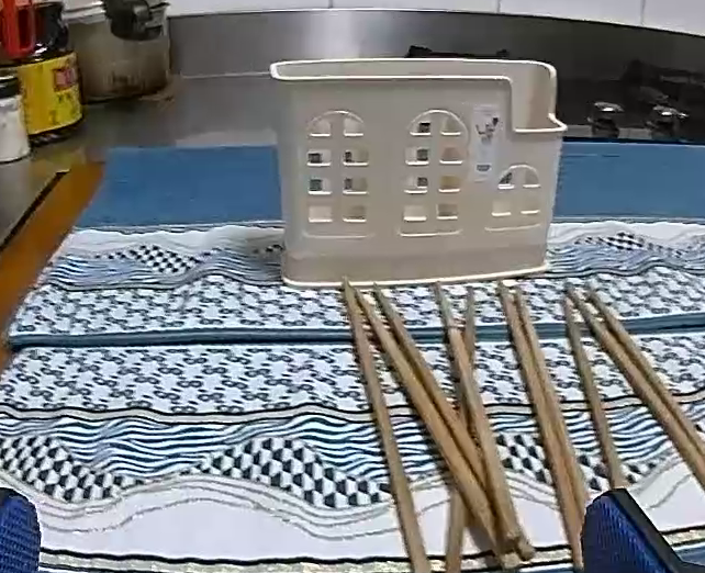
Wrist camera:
Out of the spot at pixel (62, 25) and the spot at pixel (673, 571), the one further from the camera is the spot at pixel (62, 25).
The spot at pixel (494, 507) and the spot at pixel (62, 25) sit about 83.6 cm from each other.
The spot at pixel (628, 545) is at a depth of 9.1 cm.
